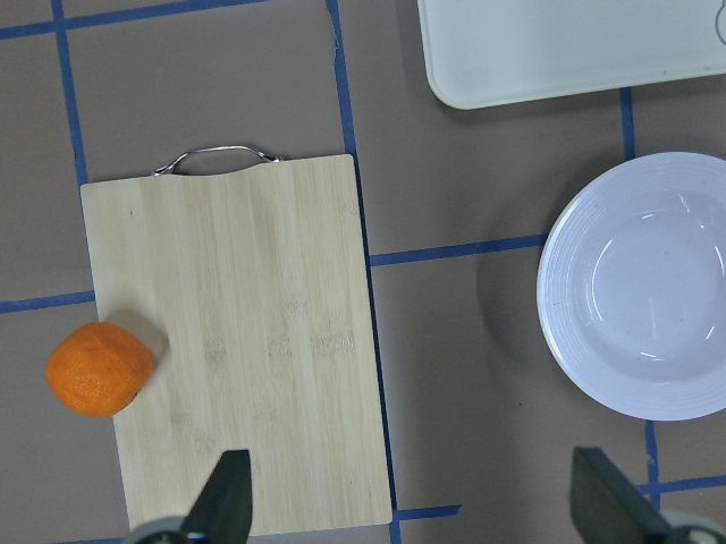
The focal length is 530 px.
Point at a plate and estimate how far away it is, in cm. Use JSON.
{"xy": [642, 285], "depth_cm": 45.8}
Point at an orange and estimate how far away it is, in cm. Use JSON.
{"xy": [100, 368], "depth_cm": 41.5}
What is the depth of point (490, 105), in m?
0.455
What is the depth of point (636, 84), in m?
0.447
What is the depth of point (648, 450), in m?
0.477
